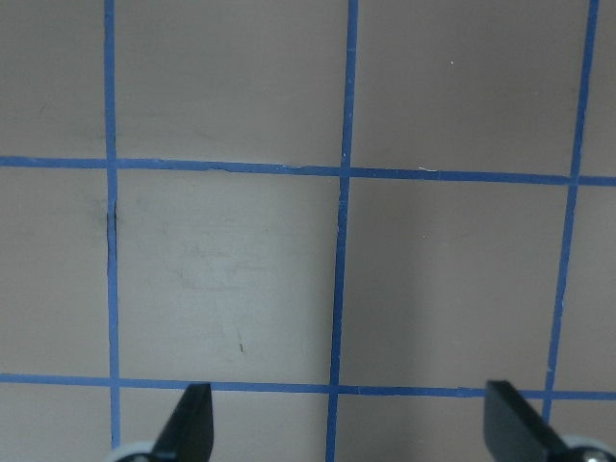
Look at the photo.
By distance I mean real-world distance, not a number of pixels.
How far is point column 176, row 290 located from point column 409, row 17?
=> I get 0.368m.
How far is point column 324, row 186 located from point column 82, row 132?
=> I get 0.253m.
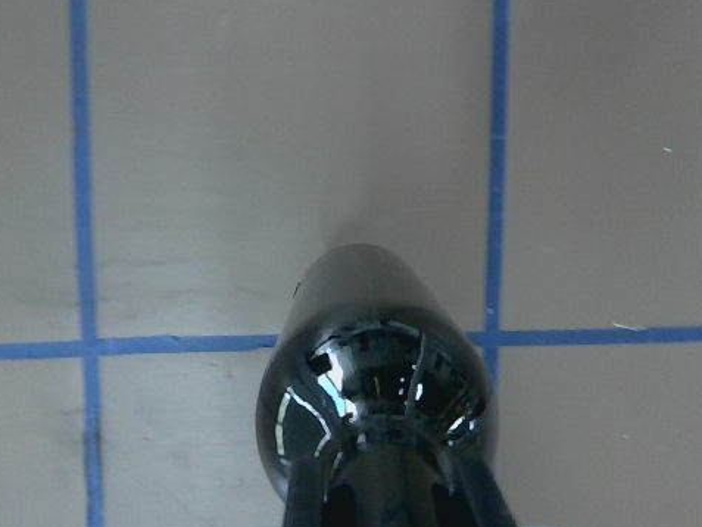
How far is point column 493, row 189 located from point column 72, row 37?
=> I get 0.257m.
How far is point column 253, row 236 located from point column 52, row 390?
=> I get 0.152m.
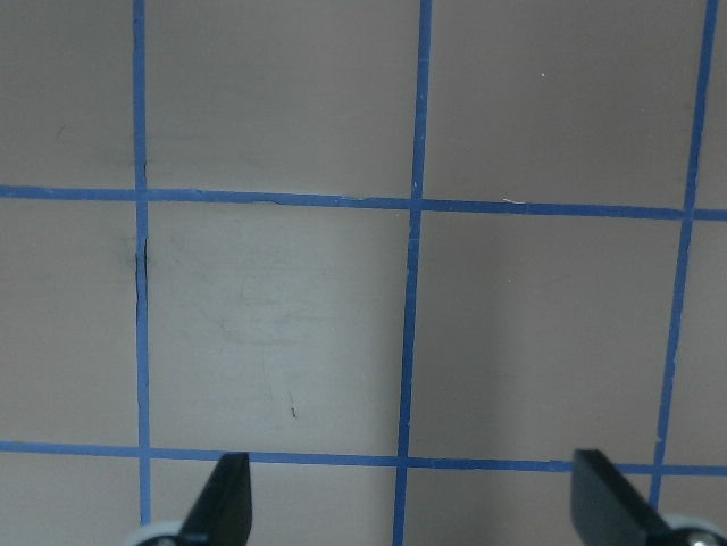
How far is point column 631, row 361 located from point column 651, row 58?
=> I get 0.265m.
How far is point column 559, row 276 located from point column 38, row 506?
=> I get 0.531m.
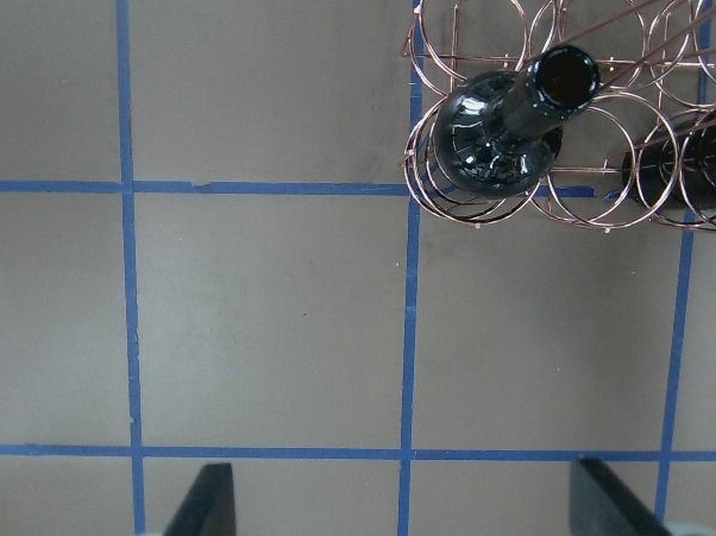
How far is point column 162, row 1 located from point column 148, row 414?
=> I get 0.353m.
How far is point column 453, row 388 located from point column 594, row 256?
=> I get 0.168m.
